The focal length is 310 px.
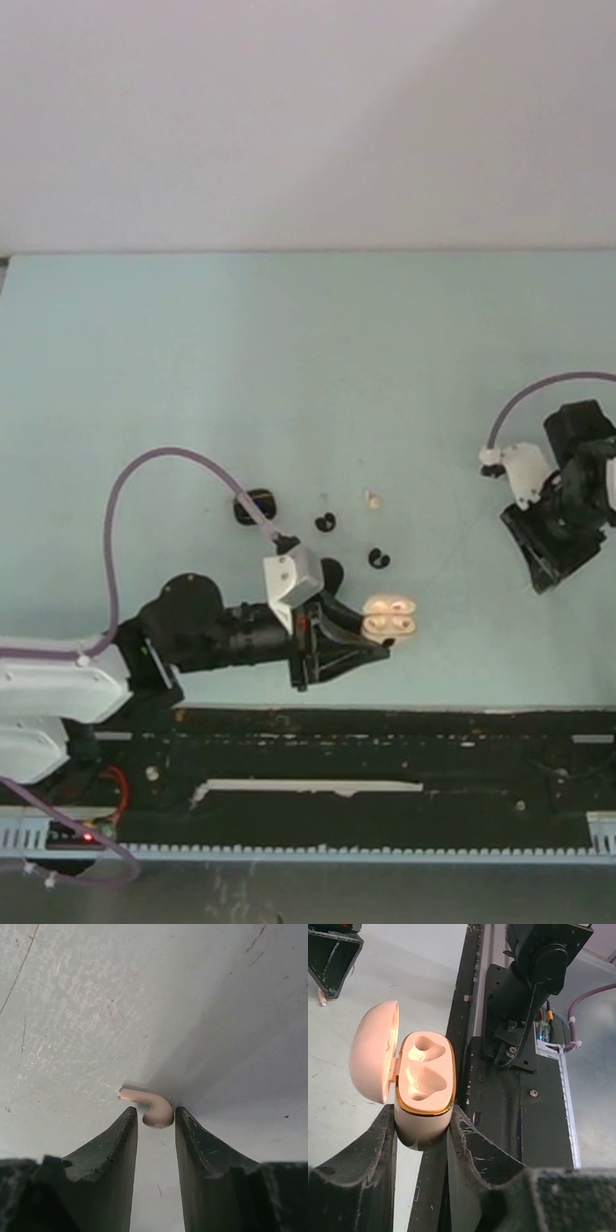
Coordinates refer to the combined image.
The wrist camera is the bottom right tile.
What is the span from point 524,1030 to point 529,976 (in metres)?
0.07

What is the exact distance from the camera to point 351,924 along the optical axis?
0.27 meters

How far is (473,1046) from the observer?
374mm

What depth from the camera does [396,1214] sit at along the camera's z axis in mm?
239

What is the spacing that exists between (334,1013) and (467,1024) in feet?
0.55

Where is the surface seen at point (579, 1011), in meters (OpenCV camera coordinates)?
(0.185, -0.106, 0.516)

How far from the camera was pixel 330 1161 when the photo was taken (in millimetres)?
81

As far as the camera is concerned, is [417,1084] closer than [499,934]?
Yes

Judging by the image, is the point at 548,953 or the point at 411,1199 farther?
the point at 548,953

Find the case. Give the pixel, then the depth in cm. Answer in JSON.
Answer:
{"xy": [425, 1080], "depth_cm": 11.7}

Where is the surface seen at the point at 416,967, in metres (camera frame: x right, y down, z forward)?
(-0.065, -0.156, 0.433)

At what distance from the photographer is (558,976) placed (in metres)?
0.34

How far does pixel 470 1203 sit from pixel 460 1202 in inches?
0.74

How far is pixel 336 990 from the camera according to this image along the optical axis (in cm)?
31.9

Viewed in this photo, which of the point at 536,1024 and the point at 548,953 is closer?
the point at 548,953

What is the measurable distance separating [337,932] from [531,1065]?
255 mm

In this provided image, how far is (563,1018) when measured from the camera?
1.602ft

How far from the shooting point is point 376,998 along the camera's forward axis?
36.6 cm
